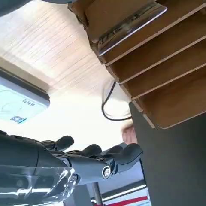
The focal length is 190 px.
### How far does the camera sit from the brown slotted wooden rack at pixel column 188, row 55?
203 millimeters

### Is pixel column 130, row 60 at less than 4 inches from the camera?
no

